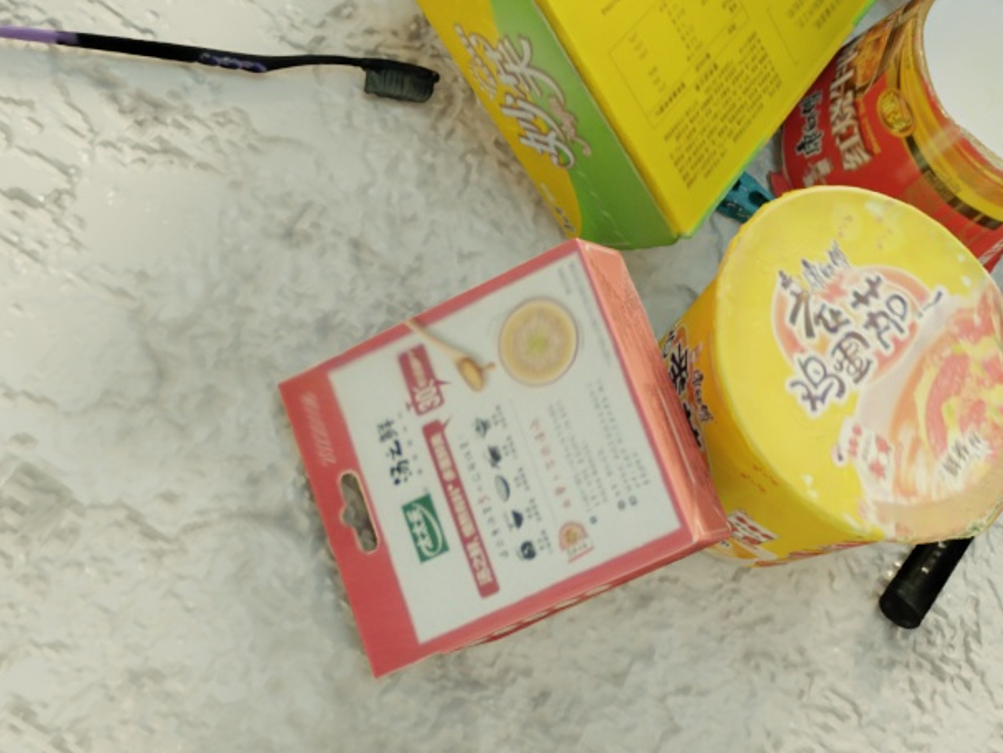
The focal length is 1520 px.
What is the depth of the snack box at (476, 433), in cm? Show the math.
Endpoints: (321, 525), (671, 384)
Physical span ≈ 13.4 cm
Span in the image = √((671 − 321)² + (525 − 384)²) = 377 px
Distance = focal length × physical span ÷ span in the image = 1520 × 13.4 ÷ 377 = 54.0 cm
